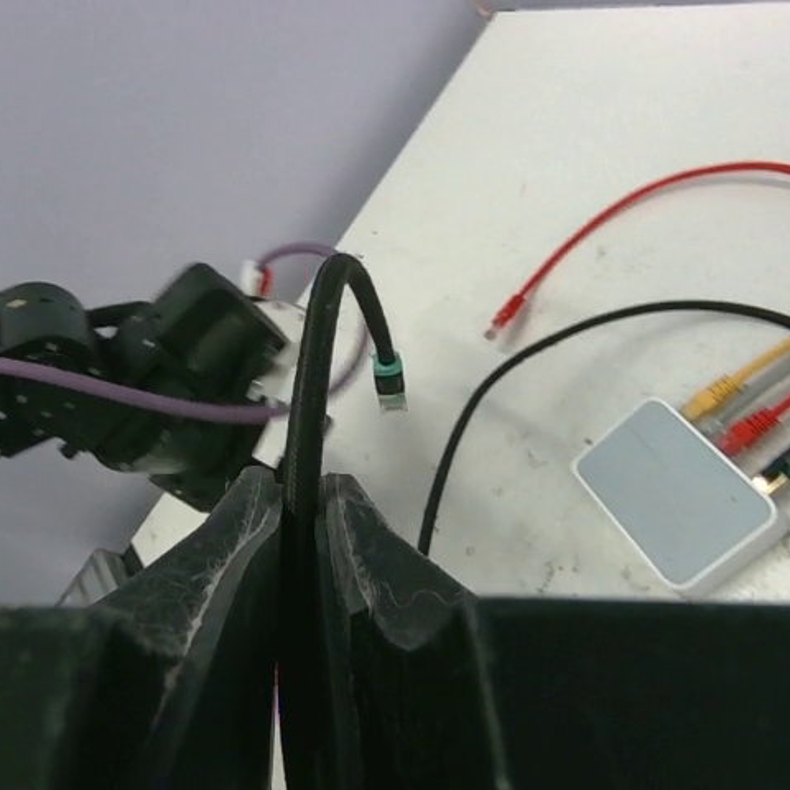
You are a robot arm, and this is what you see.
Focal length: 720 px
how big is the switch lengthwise 10.4 centimeters
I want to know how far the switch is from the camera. 39.6 centimeters
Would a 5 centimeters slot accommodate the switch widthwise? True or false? False
